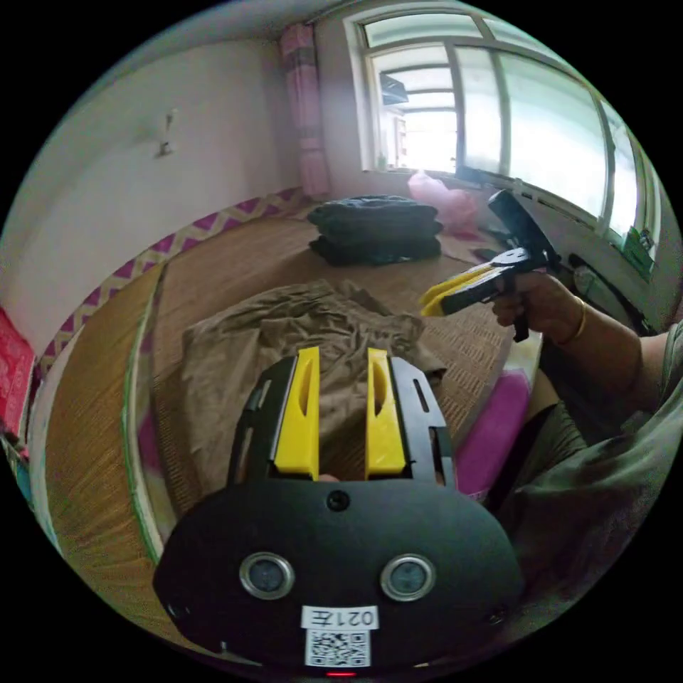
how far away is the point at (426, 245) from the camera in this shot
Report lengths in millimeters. That's 710 millimeters.
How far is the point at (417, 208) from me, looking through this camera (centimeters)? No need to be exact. Approximately 62 centimeters.
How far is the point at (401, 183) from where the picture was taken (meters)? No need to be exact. About 1.35 meters from the camera.
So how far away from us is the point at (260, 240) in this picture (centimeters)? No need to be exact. It's roughly 112 centimeters from the lens.
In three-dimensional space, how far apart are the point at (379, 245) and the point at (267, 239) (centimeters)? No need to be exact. ~80 centimeters
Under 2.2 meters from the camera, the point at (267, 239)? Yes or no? Yes
